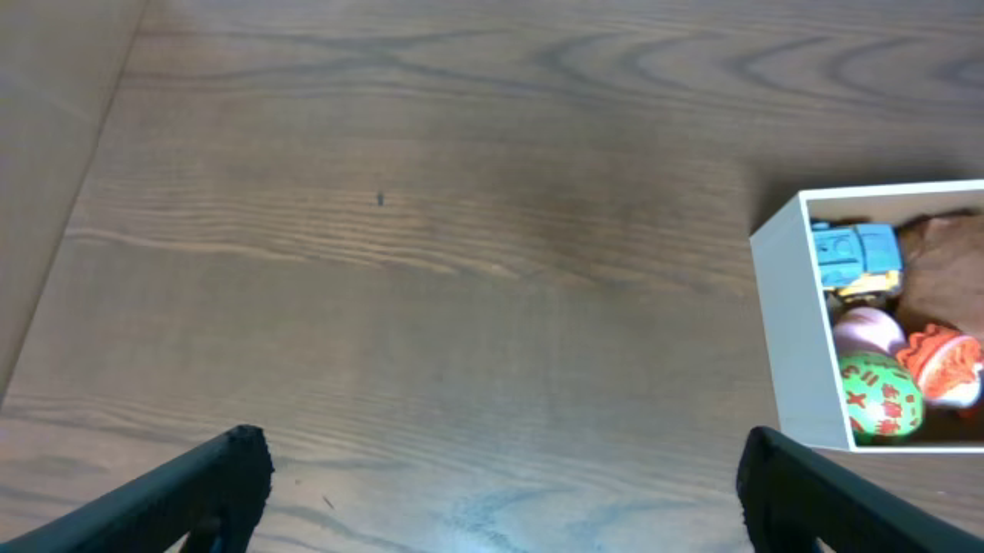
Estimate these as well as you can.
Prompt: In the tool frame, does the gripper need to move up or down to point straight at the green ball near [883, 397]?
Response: down

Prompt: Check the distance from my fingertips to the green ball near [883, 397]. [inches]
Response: 14.0 in

